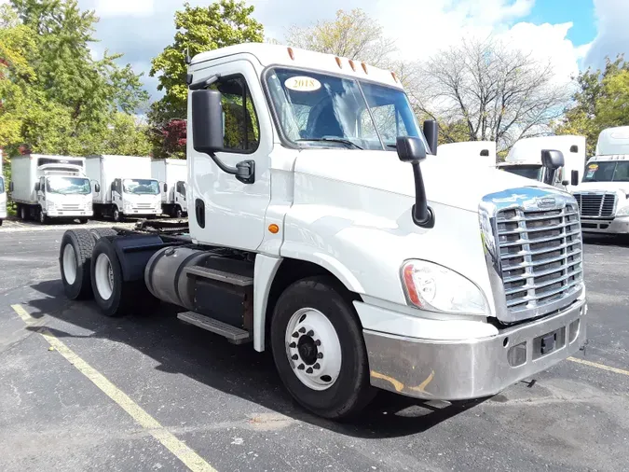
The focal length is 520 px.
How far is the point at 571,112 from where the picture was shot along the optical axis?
36.1m

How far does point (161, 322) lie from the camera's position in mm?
6348

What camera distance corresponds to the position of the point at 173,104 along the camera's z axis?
30859mm

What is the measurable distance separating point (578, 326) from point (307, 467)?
7.19ft

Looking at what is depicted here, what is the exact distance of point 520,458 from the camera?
3.19 metres

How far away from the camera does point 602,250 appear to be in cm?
1384

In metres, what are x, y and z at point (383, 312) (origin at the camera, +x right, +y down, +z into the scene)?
(0.42, 0.47, 3.19)

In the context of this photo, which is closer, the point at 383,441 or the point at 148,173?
the point at 383,441

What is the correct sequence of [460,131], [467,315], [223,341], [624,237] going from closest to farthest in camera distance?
1. [467,315]
2. [223,341]
3. [624,237]
4. [460,131]

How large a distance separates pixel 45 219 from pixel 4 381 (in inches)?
882

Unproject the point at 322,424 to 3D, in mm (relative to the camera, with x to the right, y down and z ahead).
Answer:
(58, 1303, 3592)

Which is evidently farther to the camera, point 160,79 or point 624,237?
point 160,79

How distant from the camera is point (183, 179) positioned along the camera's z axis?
2806 centimetres

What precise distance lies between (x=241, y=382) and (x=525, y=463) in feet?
7.41

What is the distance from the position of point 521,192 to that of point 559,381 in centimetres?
209

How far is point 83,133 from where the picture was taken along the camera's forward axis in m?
36.7

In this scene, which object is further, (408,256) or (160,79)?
(160,79)

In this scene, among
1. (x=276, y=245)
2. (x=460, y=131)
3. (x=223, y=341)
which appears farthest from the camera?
(x=460, y=131)

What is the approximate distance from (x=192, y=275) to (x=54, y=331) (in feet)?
7.20

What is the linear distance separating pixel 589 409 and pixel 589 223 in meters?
12.9

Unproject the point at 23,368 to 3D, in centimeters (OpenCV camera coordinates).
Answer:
(-264, 121, 472)

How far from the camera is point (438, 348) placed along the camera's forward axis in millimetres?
3002

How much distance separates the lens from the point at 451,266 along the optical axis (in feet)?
10.1
